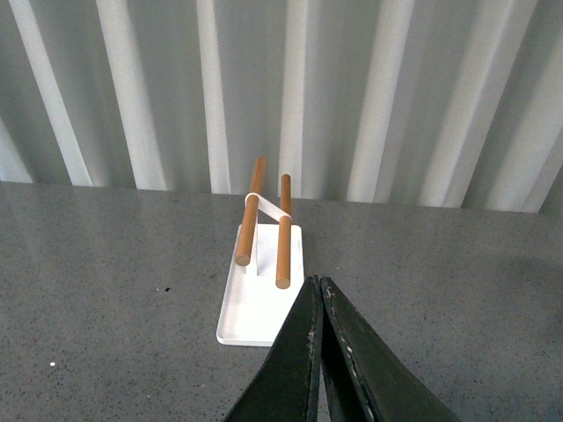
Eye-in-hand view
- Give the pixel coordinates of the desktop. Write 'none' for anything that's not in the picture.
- (106, 281)
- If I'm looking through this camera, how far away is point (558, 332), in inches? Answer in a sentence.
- The camera is 17.9 inches from point (558, 332).
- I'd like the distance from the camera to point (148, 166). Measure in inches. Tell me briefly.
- 27.7 inches, roughly.
